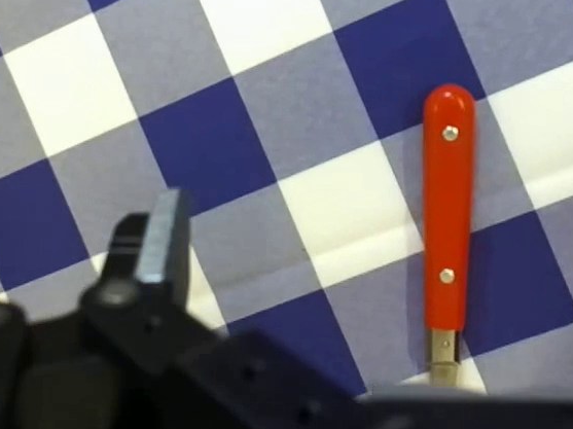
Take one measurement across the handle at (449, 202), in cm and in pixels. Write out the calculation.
Actual span ≈ 8.6 cm
Edge pixels: (449, 84), (449, 329)
Apparent span = 329 - 84 = 245 px
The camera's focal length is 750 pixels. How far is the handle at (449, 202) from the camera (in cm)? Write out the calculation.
Depth = focal length * actual span / apparent span = 750 * 8.6 / 245 = 26.3 cm
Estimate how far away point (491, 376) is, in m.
0.276
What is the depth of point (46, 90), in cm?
29.7
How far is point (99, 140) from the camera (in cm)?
29.5
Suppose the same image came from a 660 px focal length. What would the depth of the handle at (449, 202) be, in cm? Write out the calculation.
Depth = focal length * actual span / apparent span = 660 * 8.6 / 245 = 23.2 cm
